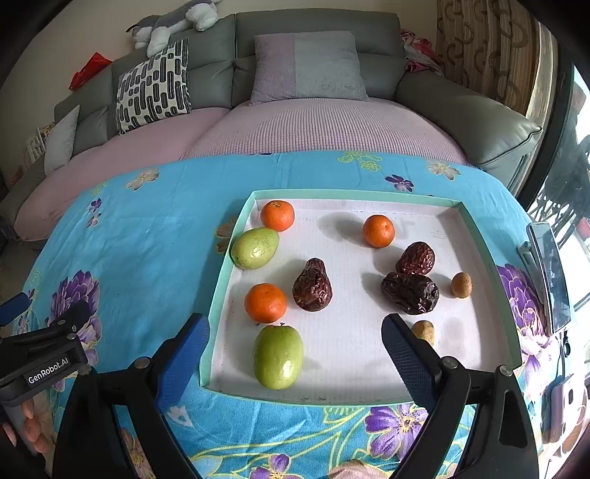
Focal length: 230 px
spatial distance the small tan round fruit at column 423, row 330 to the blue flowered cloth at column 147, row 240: 35 centimeters
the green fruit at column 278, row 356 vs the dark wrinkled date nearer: the green fruit
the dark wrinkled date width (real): 3 centimeters
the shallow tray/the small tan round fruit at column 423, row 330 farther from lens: the shallow tray
